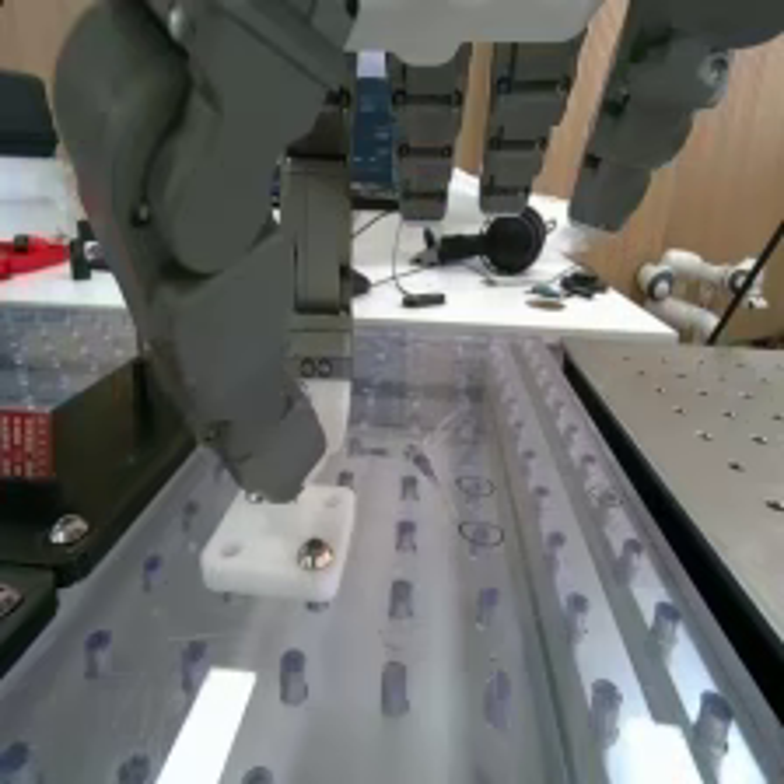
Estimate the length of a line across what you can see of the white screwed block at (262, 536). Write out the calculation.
Actual span ≈ 4.0 cm
Edge pixels: (214, 531), (346, 546)
Span in the image = √((346 − 214)² + (546 − 531)²) = 133 px
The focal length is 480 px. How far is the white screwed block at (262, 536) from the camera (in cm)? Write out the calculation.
Distance from the camera = focal length × actual span ÷ span in the image = 480 × 4.0 ÷ 133 = 14.4 cm
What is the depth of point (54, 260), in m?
0.87
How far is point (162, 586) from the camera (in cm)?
13.4
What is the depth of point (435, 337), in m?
0.34
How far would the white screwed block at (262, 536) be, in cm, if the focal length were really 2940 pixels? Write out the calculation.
Distance from the camera = focal length × actual span ÷ span in the image = 2940 × 4.0 ÷ 133 = 88.4 cm
